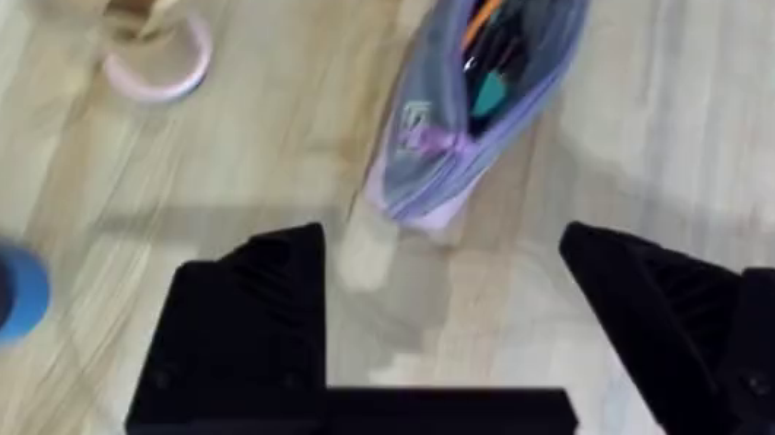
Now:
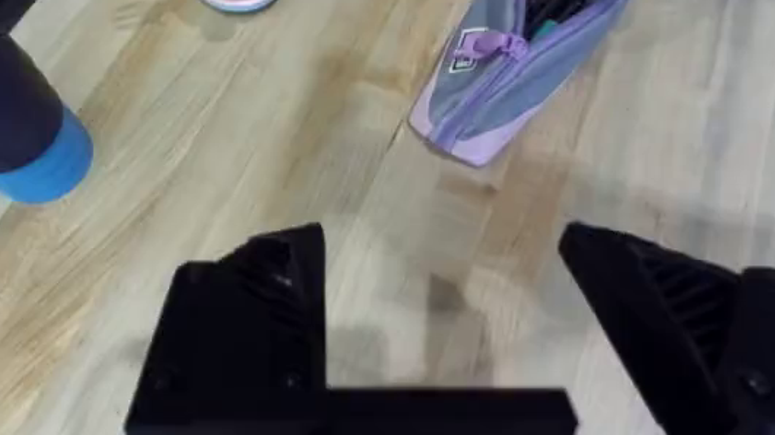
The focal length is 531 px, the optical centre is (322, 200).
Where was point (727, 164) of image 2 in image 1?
[664, 181]
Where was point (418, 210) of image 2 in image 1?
[383, 283]
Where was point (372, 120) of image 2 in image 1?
[327, 195]
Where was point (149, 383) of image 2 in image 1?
on the gripper
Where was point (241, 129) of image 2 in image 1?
[196, 228]
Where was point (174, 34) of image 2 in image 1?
[104, 133]
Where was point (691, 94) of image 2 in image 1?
[629, 112]
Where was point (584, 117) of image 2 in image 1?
[530, 155]
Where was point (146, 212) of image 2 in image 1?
[118, 335]
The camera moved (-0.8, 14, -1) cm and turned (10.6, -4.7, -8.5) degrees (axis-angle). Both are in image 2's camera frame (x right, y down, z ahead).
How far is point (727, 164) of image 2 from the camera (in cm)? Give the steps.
Match in image 1: (664, 181)
Lens distortion: small
With the camera's turn undone = (664, 181) rotated by (-10.6, 4.7, 8.5) degrees = (728, 340)
Shift in y = 340 - 164 = 176 px
Pixels from centre = 340 - 200 = 140 px
Depth = (focal length * move down - pixels from centre * move ahead) / shift = (531 * 14 - 140 * (-1)) / 176 = (7434 - (-140)) / 176 = 7574 / 176 = 43.0 cm
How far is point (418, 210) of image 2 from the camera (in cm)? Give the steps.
Match in image 1: (383, 283)
Lens distortion: small
With the camera's turn undone = (383, 283) rotated by (-10.6, 4.7, 8.5) degrees = (410, 401)
Shift in y = 401 - 210 = 191 px
Pixels from centre = 401 - 200 = 201 px
Depth = (focal length * move down - pixels from centre * move ahead) / shift = (531 * 14 - 201 * (-1)) / 191 = (7434 - (-201)) / 191 = 7635 / 191 = 40.0 cm
